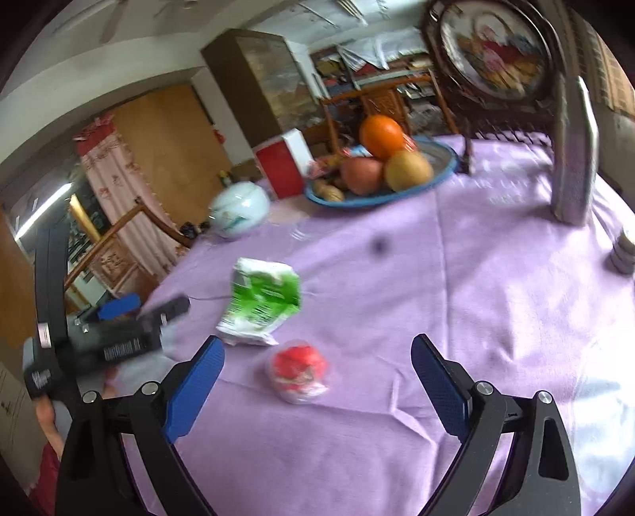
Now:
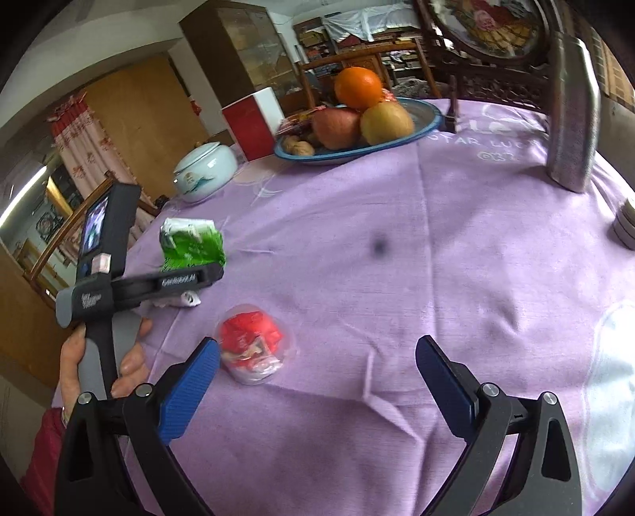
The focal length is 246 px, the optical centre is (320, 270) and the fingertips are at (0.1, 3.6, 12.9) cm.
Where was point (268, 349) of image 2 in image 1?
[316, 376]
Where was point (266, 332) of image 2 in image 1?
[315, 362]
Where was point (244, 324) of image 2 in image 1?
[296, 355]
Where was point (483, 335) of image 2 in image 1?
[484, 362]
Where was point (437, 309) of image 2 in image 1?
[449, 342]
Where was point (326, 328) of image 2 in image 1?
[362, 358]
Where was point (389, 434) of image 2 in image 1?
[411, 439]
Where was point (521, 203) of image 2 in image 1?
[525, 246]
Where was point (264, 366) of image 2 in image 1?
[311, 389]
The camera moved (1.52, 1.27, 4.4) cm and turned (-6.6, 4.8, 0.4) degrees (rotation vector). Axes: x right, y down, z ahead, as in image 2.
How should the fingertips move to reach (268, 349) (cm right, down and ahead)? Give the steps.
Match in image 1: (316, 376)
Lens distortion: too large to triangulate
Depth ~ 15.4 cm
Right of the camera ~ -3.4 cm
Down from the camera ~ 5.2 cm
From the fingertips = (right, down, depth) - fingertips = (-3.4, 5.2, 15.4) - (0.1, 3.6, 12.9) = (-3.5, 1.6, 2.5) cm
Between the fingers? no
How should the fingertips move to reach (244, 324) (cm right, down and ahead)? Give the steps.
Match in image 1: (296, 355)
Lens distortion: too large to triangulate
Depth ~ 15.8 cm
Right of the camera ~ -5.1 cm
Down from the camera ~ 3.6 cm
From the fingertips = (right, down, depth) - fingertips = (-5.1, 3.6, 15.8) - (0.1, 3.6, 12.9) = (-5.2, 0.0, 2.9) cm
Between the fingers? no
